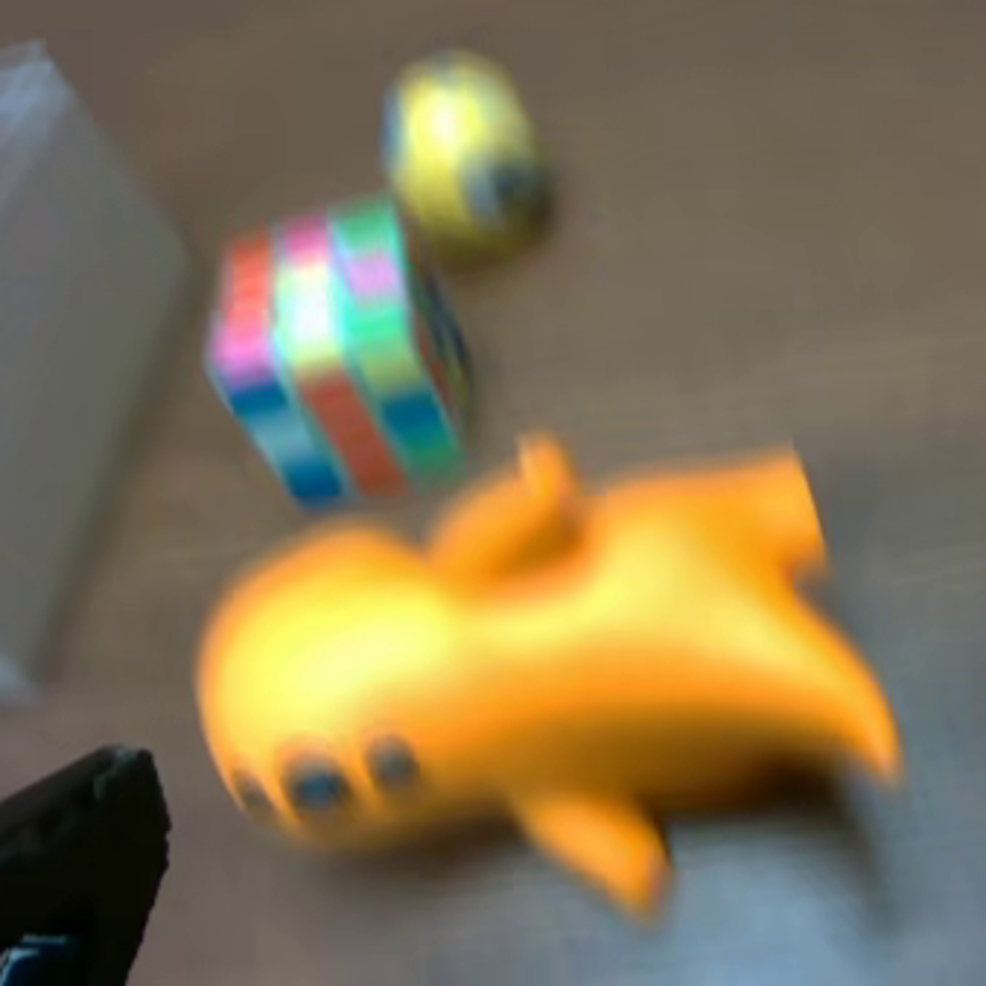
(1) Turn this photo upside down. Is the multicoloured puzzle cube at (336, 342) then to the right or left of the gripper?
Solution: right
(2) Viewing the camera frame correctly, on which side of the gripper is the yellow toy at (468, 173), left or right?
Solution: left
(3) Treating the image as a 2D array with row 0 at the bottom, is the multicoloured puzzle cube at (336, 342) in a higher-numbered row than the yellow toy?
Solution: no
(4) Which way should I slide the crop box to centre the multicoloured puzzle cube at (336, 342), right or left?
Solution: left
